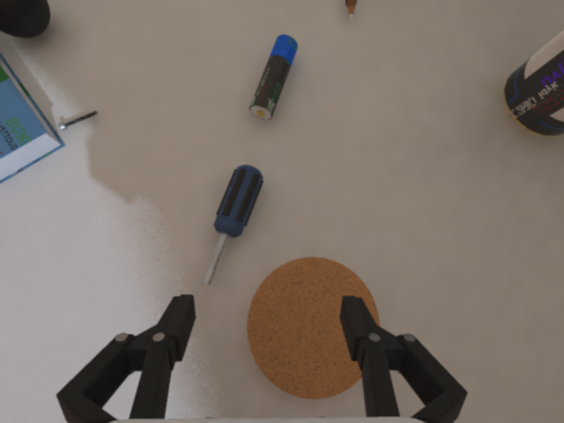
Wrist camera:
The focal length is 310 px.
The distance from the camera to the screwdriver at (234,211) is 19.9 cm.
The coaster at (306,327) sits 20.2 cm from the camera.
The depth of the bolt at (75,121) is 22.1 cm.
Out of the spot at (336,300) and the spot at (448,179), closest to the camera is the spot at (336,300).
